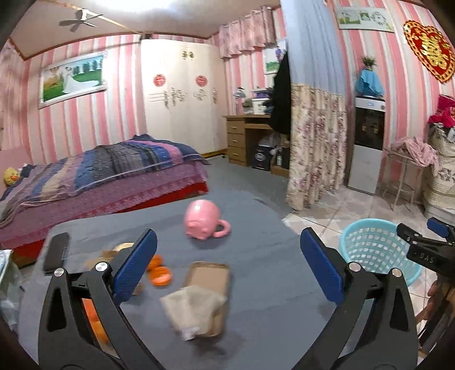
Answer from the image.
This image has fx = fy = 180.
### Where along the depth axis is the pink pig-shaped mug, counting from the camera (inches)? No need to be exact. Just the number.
15

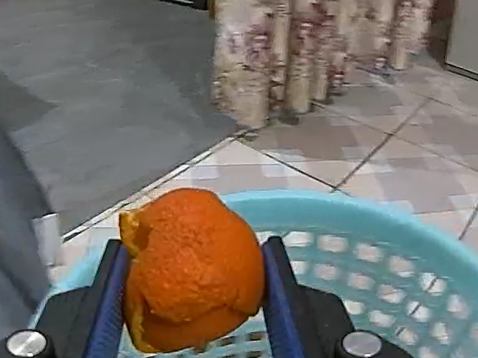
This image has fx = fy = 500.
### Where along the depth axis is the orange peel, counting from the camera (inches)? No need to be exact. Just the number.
4

